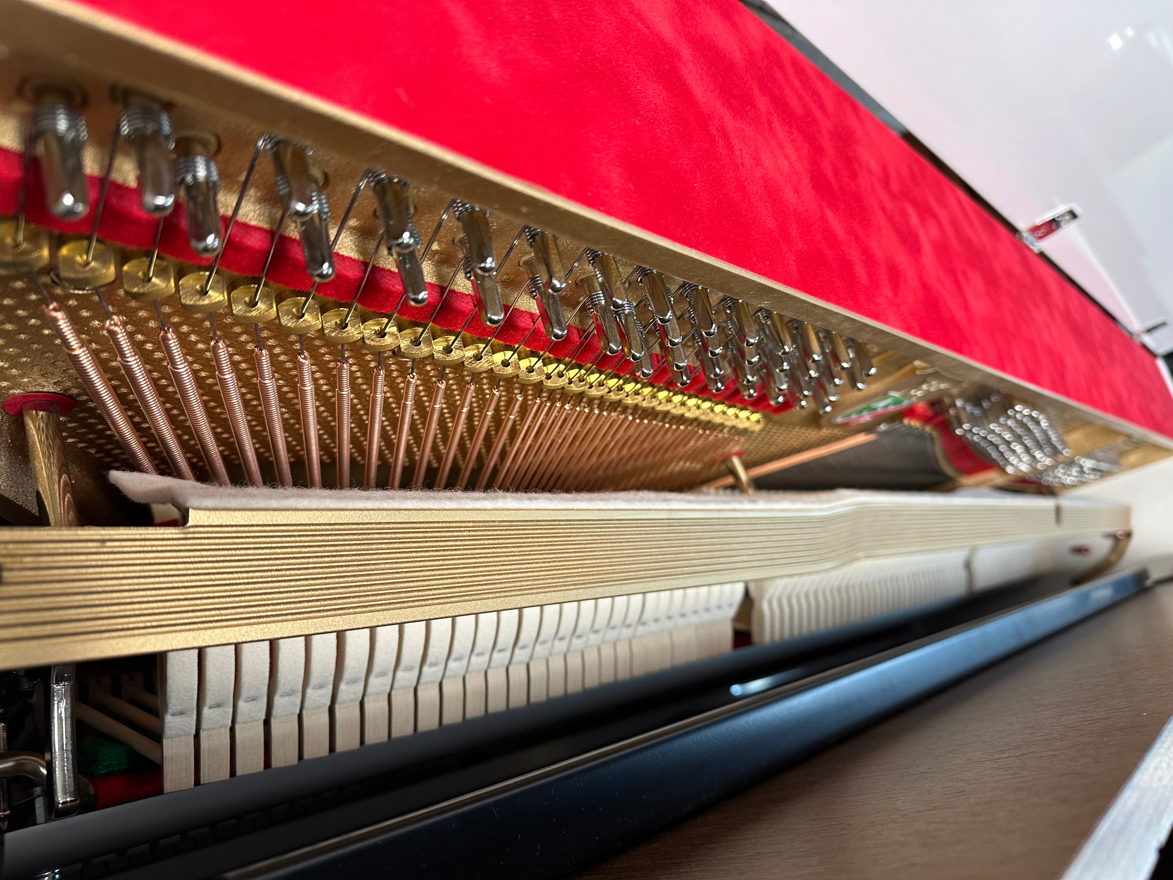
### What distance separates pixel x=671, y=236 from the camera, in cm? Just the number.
22.6

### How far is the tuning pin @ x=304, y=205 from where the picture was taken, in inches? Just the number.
7.1

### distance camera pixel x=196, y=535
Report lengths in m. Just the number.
0.221

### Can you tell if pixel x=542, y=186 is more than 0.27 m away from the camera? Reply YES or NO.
NO

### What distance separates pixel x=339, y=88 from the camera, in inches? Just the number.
6.7

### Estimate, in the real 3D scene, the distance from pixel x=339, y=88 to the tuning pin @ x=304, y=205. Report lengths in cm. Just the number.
2.4

